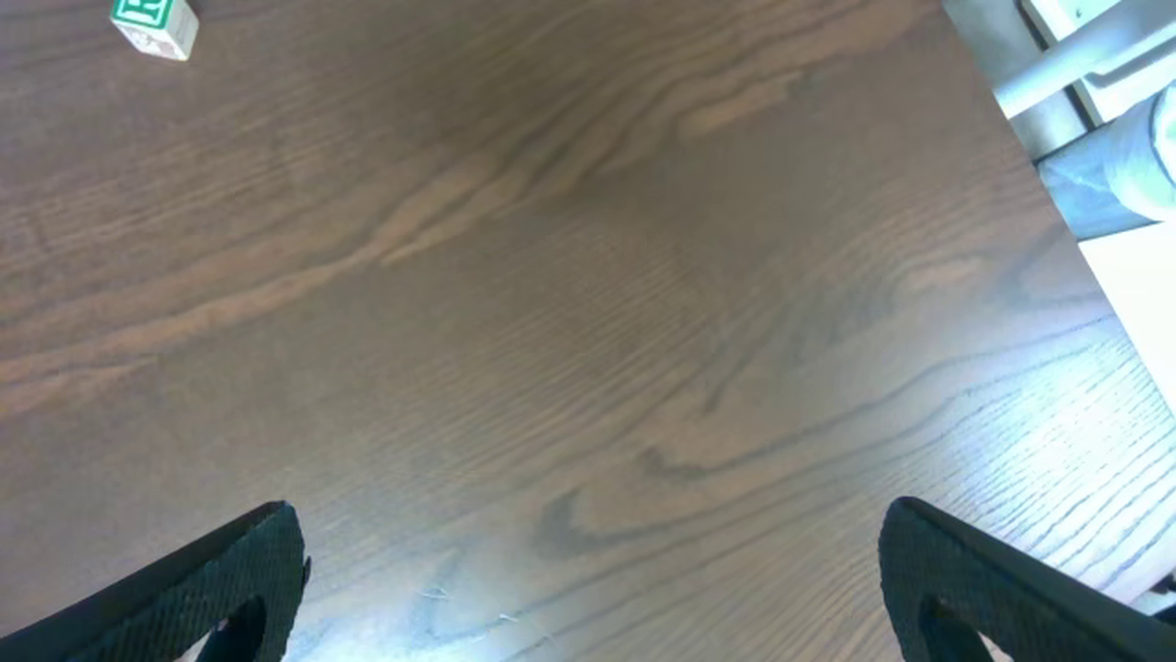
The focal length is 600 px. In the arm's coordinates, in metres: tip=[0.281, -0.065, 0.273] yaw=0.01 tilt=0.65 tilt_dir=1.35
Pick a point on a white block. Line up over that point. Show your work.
White block: pixel (157, 28)
Going straight down, the gripper lands at: (502, 476)
Offset right in the image ≈ -0.212 m
Offset up in the image ≈ 0.255 m
Image right, in the arm's axes = (cos(yaw), sin(yaw)) = (cos(0.01), sin(0.01)) = (1.000, 0.010)
Image up, in the arm's axes = (-sin(yaw), cos(yaw)) = (-0.010, 1.000)
Move = offset right × image right + offset up × image up = -0.212 × (1.000, 0.010) + 0.255 × (-0.010, 1.000) = (-0.215, 0.253) m
Goal = tip + move = (0.281, -0.065) + (-0.215, 0.253) = (0.066, 0.188) m
Length of the move = √((-0.215)² + 0.253²) = 0.332 m
Lined up to begin with (within 0.02 m)? 0.332 ≥ 0.02, so no
